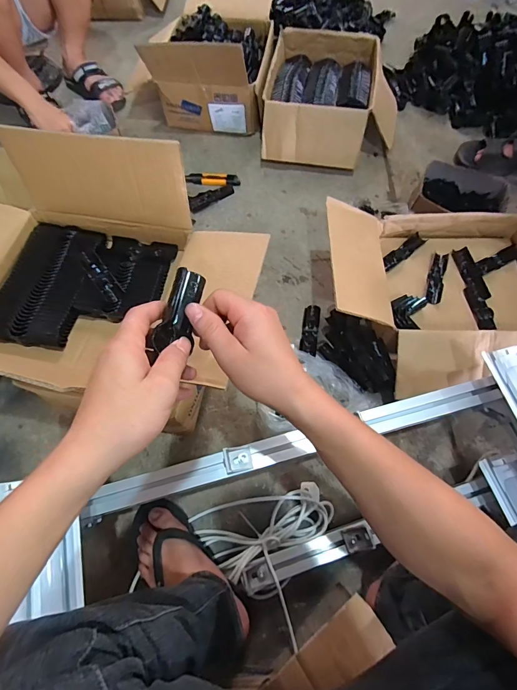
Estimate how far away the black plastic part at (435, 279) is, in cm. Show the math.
Edge pixels: (440, 255), (431, 304)
Real span ~ 10.8 cm
Span in pixels = sqrt((440 - 431)**2 + (304 - 255)**2) = 50 px
Focal length ~ 360 px
Distance from the camera = focal length * real span / span in pixels = 360 * 10.8 / 50 = 77.8 cm
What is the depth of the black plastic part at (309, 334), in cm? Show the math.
Edge pixels: (312, 305), (307, 353)
Real span ~ 10.7 cm
Span in pixels = sqrt((312 - 307)**2 + (353 - 305)**2) = 48 px
Distance from the camera = focal length * real span / span in pixels = 360 * 10.7 / 48 = 80.2 cm
